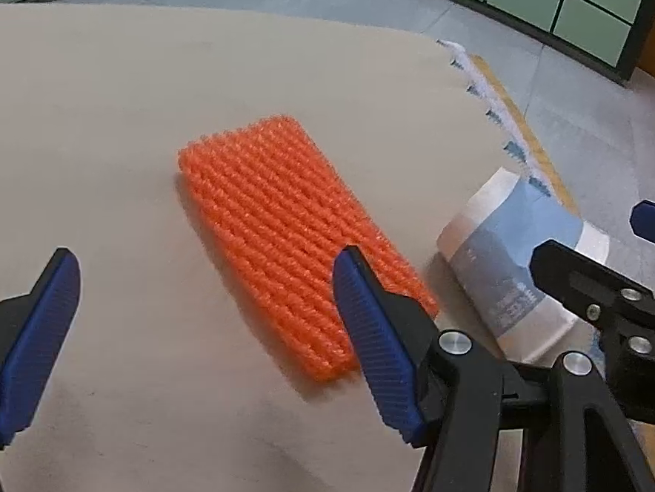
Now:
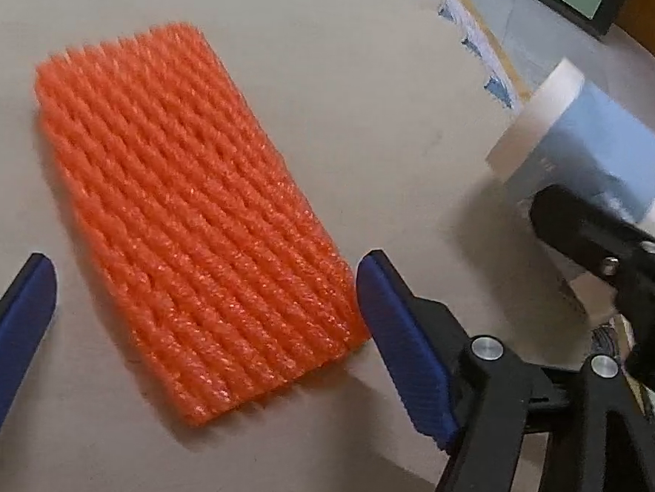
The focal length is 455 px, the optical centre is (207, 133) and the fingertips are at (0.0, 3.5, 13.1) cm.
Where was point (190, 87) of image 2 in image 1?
[295, 160]
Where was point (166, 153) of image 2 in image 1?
[285, 206]
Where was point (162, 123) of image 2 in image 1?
[279, 186]
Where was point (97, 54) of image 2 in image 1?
[223, 140]
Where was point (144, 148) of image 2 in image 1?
[269, 203]
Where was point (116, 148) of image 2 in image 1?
[250, 205]
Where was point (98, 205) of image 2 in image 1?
[243, 244]
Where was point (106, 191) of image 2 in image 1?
[247, 234]
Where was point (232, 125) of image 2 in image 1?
[327, 185]
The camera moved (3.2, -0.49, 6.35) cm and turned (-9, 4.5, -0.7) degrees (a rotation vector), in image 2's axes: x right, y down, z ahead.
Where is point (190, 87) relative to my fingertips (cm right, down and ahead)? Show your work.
In image 1: (295, 160)
Lens distortion: small
Without the rotation = (295, 160) rotated by (9, -4.5, 0.7) degrees = (259, 89)
Disparity in x = 259 - 190 = 69 px
Pixels from centre = 259 - 207 = 52 px
Depth = (focal length * move right - pixels from centre * move ahead) / disparity = (455 * 3.2 - 52 * 6.35) / 69 = (1456 - 330.2) / 69 = 1125.8 / 69 = 16.3 cm
Right of the camera = (x - centre x) * depth / focal length = (190 - 207) * 16.3 / 455 = -0.6 cm
Down from the camera = (y - centre y) * depth / focal length = (87 - 133) * 16.3 / 455 = -1.6 cm
From the fingertips = (right, down, depth) - fingertips = (-0.6, -1.6, 16.3) - (0.0, 3.5, 13.1) = (-0.6, -5.1, 3.2) cm
Between the fingers? no
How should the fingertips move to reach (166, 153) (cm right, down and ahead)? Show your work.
In image 1: (285, 206)
Lens distortion: small
Without the rotation = (285, 206) rotated by (9, -4.5, 0.7) degrees = (247, 134)
Disparity in x = 247 - 166 = 81 px
Pixels from centre = 247 - 207 = 40 px
Depth = (focal length * move right - pixels from centre * move ahead) / disparity = (455 * 3.2 - 40 * 6.35) / 81 = (1456 - 254) / 81 = 1202 / 81 = 14.8 cm
Right of the camera = (x - centre x) * depth / focal length = (166 - 207) * 14.8 / 455 = -1.3 cm
Down from the camera = (y - centre y) * depth / focal length = (153 - 133) * 14.8 / 455 = 0.7 cm
From the fingertips = (right, down, depth) - fingertips = (-1.3, 0.7, 14.8) - (0.0, 3.5, 13.1) = (-1.3, -2.8, 1.7) cm
Between the fingers? no
